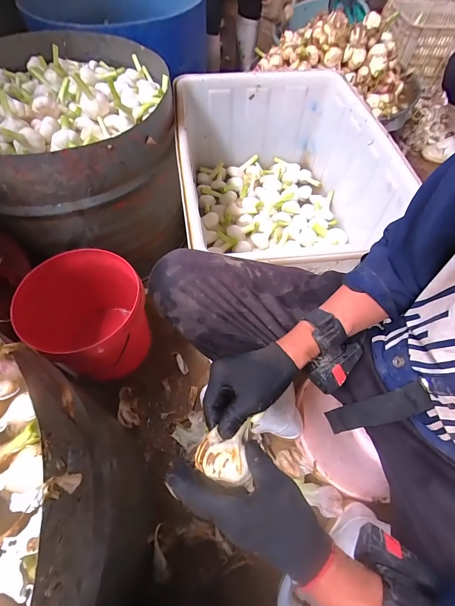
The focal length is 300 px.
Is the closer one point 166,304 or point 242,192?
point 166,304

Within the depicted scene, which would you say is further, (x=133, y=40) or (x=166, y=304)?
(x=133, y=40)

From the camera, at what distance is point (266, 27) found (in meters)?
1.46

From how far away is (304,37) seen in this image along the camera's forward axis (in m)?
1.03

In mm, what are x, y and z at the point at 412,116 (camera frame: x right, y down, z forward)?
(781, -788, 1276)

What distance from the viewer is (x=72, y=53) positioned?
86.5 cm

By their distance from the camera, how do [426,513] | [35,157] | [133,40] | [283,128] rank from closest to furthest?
1. [426,513]
2. [35,157]
3. [133,40]
4. [283,128]

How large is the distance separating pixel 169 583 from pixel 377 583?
0.51m

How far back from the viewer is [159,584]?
22.32 inches

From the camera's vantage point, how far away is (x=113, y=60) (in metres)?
0.86

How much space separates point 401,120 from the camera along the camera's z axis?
1.07 m

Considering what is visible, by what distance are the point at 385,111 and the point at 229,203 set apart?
0.62 metres

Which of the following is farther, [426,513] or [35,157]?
[35,157]

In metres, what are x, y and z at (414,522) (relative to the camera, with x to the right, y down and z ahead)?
(0.196, 0.229, 0.316)

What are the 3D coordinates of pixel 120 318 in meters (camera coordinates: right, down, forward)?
(-0.321, 0.047, 0.909)

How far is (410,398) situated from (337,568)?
18.9cm

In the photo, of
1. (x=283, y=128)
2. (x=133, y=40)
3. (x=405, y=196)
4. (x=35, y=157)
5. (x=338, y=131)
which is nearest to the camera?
(x=35, y=157)

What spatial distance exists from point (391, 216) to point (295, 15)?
121.7 cm

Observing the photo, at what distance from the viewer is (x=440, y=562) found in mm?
286

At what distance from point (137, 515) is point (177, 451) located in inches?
5.62

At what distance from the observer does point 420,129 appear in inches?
49.86

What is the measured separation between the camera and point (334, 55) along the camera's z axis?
99.0 cm

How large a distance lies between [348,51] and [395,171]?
23.96 inches
